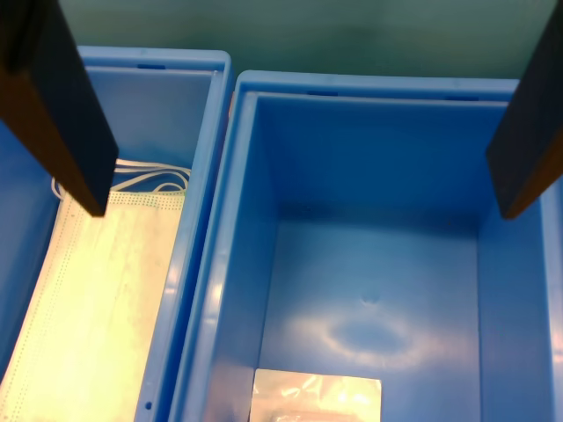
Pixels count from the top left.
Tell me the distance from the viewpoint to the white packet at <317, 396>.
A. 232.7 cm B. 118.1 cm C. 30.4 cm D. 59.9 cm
C
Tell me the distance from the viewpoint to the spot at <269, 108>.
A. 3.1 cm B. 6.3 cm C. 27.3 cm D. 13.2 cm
C
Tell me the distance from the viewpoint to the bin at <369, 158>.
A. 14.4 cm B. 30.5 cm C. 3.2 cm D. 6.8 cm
B
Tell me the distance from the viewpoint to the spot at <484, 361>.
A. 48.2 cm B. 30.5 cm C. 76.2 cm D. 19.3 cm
B
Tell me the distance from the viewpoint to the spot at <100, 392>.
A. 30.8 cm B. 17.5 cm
A
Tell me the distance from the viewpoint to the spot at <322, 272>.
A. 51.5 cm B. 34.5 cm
B
